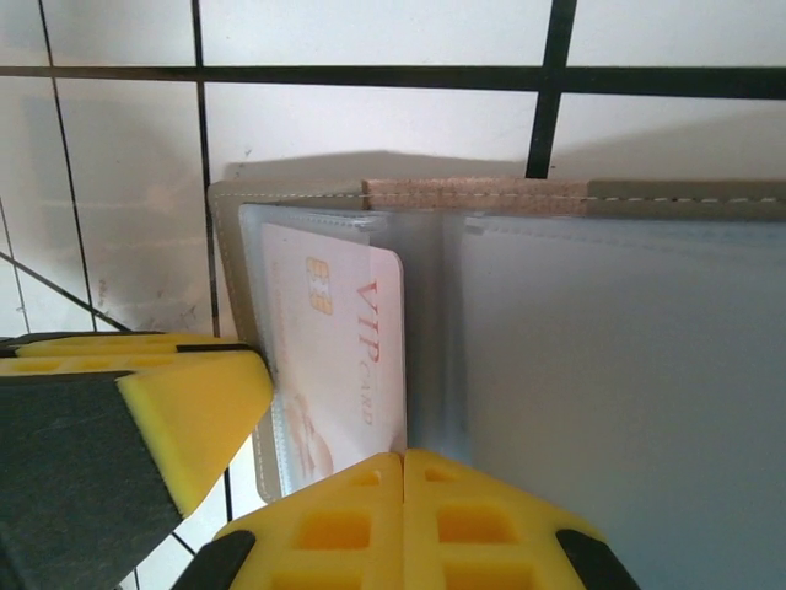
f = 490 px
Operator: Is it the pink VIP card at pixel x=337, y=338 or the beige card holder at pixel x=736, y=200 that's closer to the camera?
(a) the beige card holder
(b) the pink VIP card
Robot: (a) the beige card holder
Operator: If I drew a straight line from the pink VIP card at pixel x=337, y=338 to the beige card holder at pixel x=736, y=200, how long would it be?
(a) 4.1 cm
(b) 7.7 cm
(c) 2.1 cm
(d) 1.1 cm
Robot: (b) 7.7 cm
